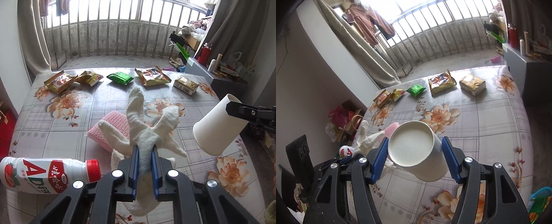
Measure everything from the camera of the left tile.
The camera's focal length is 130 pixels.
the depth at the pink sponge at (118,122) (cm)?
It's roughly 24.1 cm from the lens.
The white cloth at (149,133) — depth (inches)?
The camera is 5.1 in from the white cloth at (149,133).
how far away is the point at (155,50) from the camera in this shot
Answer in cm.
Somewhere near 184.9 cm.
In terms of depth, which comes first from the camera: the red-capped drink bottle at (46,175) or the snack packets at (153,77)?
Should be the red-capped drink bottle.
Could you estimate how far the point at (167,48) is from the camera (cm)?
183.4 cm, roughly.
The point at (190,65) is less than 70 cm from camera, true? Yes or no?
no
